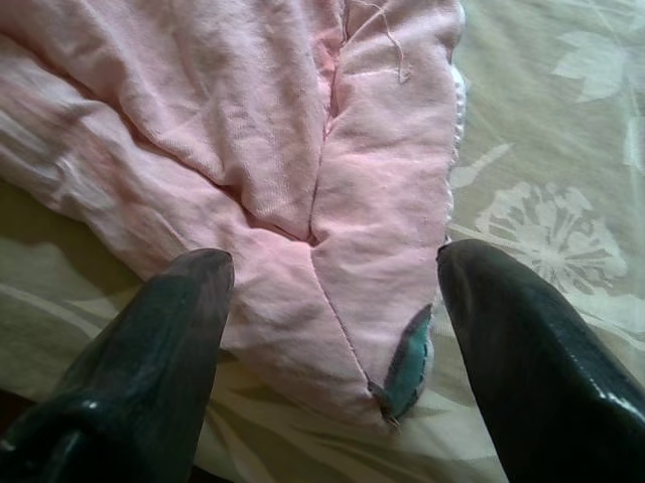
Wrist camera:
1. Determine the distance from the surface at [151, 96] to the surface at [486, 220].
Close to 0.119 m.
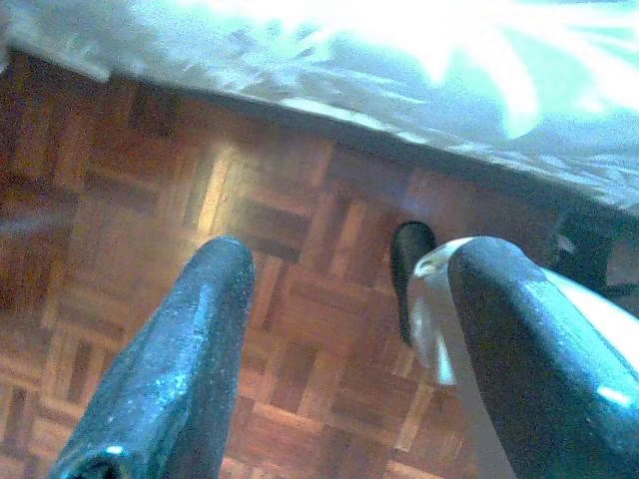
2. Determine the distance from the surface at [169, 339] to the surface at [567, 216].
Close to 0.664 m.
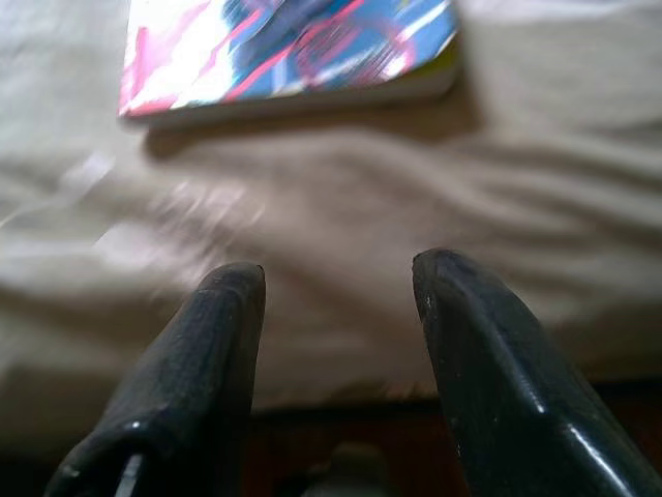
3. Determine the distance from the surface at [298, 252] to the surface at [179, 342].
Close to 0.097 m.
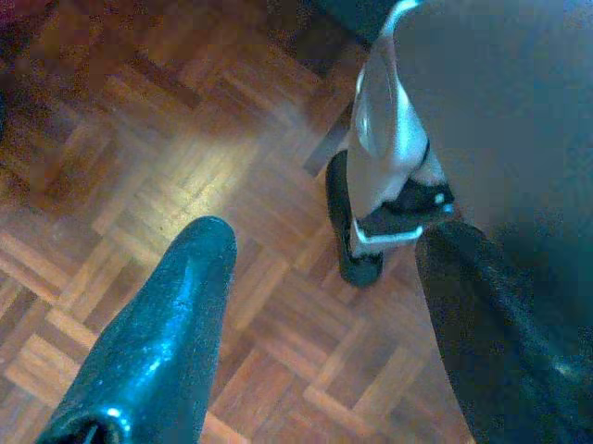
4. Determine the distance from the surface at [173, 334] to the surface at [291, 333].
Close to 0.528 m.
